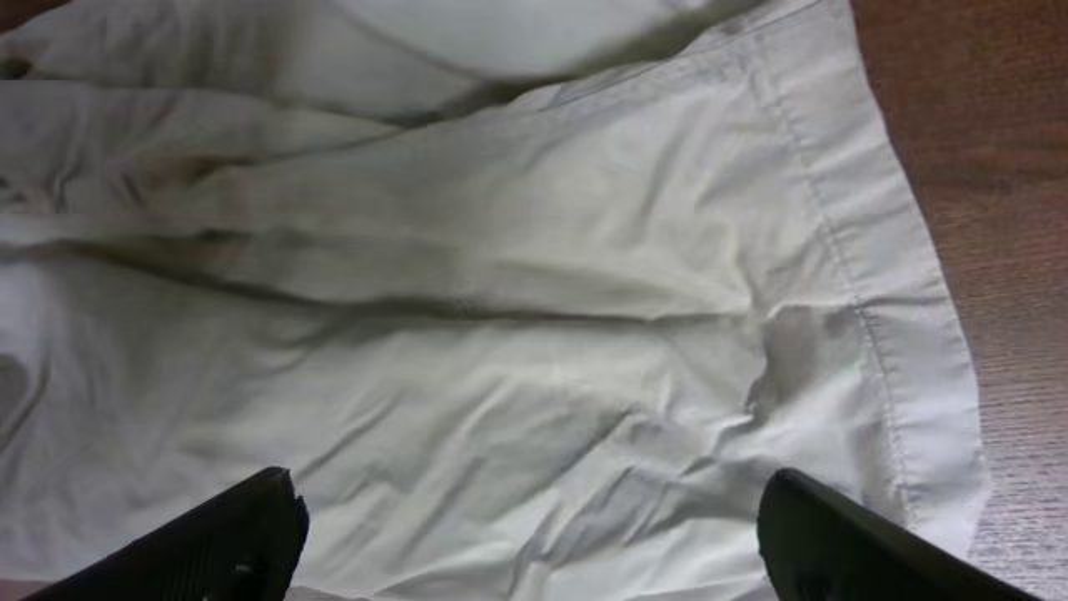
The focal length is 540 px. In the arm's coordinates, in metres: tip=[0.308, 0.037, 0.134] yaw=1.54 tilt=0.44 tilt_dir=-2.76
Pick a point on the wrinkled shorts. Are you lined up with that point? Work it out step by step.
Wrinkled shorts: pixel (534, 334)
Going straight down, the gripper lands at: (591, 371)
Error right in the picture ≈ -0.024 m
Error up in the picture ≈ 0.015 m
Picture right, in the arm's axes = (cos(yaw), sin(yaw)) = (cos(1.54), sin(1.54)) = (0.031, 1.000)
Picture up, in the arm's axes = (-sin(yaw), cos(yaw)) = (-1.000, 0.031)
Move = error right × picture right + error up × picture up = -0.024 × (0.031, 1.000) + 0.015 × (-1.000, 0.031) = (-0.016, -0.024) m
Target = tip + move = (0.308, 0.037) + (-0.016, -0.024) = (0.292, 0.013) m
Length of the move = √((-0.016)² + (-0.024)²) = 0.029 m
Lined up (within 0.02 m)? 0.029 ≥ 0.02, so no
